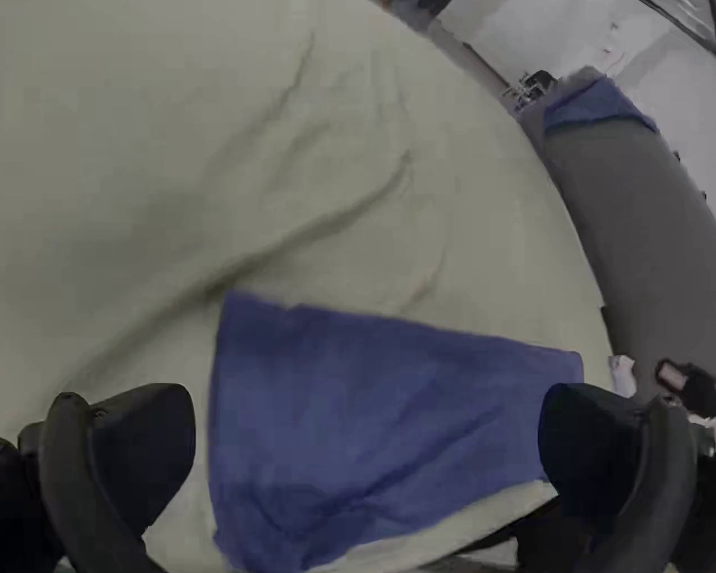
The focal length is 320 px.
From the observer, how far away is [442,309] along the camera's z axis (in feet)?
1.148

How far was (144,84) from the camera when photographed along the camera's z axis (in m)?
0.212

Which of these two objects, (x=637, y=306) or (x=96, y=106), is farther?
(x=637, y=306)

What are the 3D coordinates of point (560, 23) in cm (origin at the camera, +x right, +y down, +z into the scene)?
(476.5, -580.0, 457.1)

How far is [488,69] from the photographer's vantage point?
596.1 cm

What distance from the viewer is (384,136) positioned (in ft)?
1.383

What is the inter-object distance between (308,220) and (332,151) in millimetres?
110

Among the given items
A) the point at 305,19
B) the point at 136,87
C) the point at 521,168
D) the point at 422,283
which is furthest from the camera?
the point at 521,168

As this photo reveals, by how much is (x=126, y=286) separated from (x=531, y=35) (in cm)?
852.9

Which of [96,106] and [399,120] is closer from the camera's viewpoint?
[96,106]

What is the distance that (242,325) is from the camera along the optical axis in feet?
0.685

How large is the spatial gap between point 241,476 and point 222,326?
0.321 feet

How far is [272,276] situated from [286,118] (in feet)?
0.625

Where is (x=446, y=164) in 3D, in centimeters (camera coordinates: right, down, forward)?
(15.5, -20.8, 51.0)

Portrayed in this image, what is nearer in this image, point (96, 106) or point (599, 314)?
point (96, 106)

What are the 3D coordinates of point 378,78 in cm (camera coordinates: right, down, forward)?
(3.7, -37.9, 50.0)

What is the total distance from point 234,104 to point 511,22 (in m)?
8.015

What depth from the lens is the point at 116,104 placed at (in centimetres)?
19.0

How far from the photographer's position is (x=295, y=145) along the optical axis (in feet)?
0.997

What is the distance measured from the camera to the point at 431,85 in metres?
0.682

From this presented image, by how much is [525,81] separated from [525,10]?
5.868 ft

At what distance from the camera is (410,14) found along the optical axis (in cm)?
381.3

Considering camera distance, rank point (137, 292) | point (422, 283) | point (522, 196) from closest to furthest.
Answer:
point (137, 292), point (422, 283), point (522, 196)
